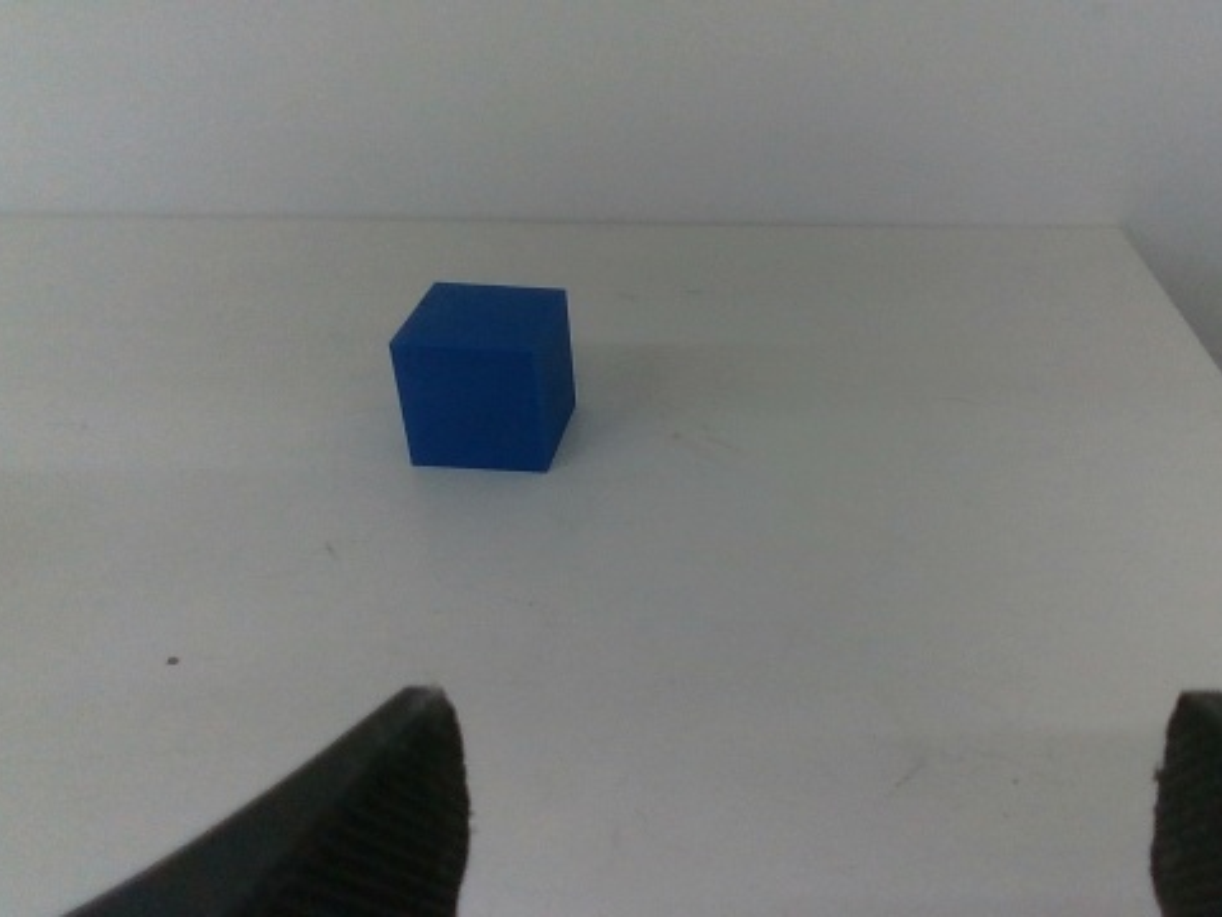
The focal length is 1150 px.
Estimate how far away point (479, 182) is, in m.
0.63
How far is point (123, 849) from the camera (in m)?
0.29
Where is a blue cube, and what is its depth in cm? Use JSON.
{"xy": [482, 342], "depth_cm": 40.2}
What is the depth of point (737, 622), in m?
0.36
